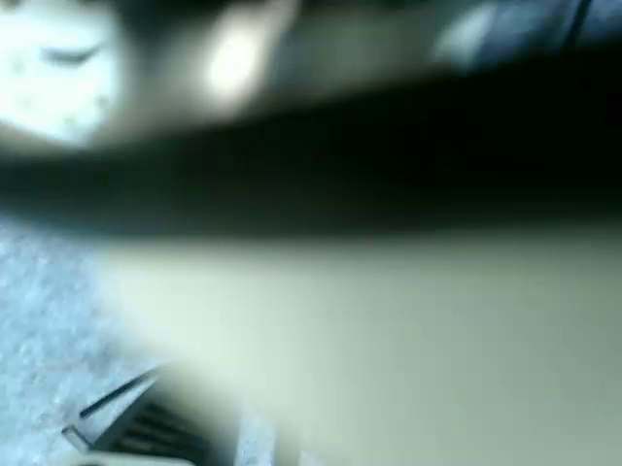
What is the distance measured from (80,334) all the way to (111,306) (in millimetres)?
16

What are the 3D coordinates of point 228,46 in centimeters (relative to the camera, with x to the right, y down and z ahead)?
(-2.5, -5.2, 12.1)

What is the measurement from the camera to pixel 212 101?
0.415 ft

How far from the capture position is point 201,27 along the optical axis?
11.8 centimetres

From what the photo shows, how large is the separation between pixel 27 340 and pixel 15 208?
50 mm

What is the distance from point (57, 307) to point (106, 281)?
0.020 m

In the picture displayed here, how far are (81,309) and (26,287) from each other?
0.058 feet

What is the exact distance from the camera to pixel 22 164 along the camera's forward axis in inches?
4.97

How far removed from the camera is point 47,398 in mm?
163

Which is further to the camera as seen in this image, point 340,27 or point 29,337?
point 29,337

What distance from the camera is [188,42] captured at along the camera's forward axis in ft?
0.389

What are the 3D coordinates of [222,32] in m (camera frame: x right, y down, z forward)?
(-0.027, -0.054, 0.119)

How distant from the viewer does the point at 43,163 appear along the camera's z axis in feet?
0.418

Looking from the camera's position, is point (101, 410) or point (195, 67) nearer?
point (195, 67)

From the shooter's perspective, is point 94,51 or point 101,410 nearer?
point 94,51

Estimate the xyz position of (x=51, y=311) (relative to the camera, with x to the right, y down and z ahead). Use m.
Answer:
(-0.091, 0.026, 0.148)

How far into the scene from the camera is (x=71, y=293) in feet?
0.480

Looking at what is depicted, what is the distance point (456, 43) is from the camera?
0.128 metres

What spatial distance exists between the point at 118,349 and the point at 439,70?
143 mm

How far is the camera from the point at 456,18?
0.125m

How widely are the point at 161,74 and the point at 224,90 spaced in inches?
0.67
